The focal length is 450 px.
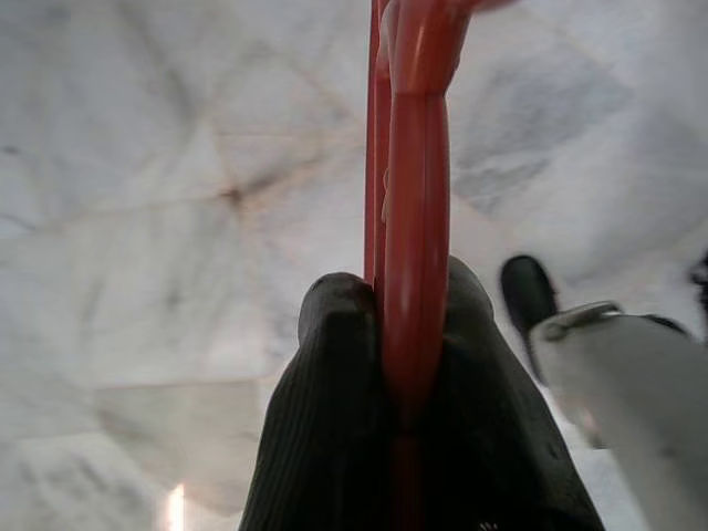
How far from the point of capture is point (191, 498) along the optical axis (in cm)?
85.0

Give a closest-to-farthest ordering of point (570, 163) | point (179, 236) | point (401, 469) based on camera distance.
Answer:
point (401, 469) < point (570, 163) < point (179, 236)

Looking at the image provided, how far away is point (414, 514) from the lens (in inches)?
2.35

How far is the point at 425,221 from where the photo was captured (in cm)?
6.0

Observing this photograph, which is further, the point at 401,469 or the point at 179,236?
the point at 179,236

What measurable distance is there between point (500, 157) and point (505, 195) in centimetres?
5.4

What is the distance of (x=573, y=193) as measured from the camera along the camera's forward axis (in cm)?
63.5

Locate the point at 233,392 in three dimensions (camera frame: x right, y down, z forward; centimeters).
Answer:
(-22.2, 23.2, 80.2)

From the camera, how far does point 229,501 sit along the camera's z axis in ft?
2.742

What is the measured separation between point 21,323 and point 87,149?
1.215 feet

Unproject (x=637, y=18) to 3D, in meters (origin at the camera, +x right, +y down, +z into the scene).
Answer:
(0.366, -0.320, 0.598)

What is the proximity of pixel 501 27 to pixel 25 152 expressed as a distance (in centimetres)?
88.1

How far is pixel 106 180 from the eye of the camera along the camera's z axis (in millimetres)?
837

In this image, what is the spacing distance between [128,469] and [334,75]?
0.814 m

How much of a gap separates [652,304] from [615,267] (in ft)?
0.238

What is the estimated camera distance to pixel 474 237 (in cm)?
66.9

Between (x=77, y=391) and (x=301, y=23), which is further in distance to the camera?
(x=77, y=391)

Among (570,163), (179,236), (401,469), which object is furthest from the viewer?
(179,236)

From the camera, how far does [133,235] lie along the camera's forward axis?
82.4 cm

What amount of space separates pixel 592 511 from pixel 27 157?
3.544 ft

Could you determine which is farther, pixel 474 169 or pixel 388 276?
pixel 474 169

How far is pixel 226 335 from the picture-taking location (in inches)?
30.95

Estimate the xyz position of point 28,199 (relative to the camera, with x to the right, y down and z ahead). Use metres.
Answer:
(-0.640, -0.119, 0.874)
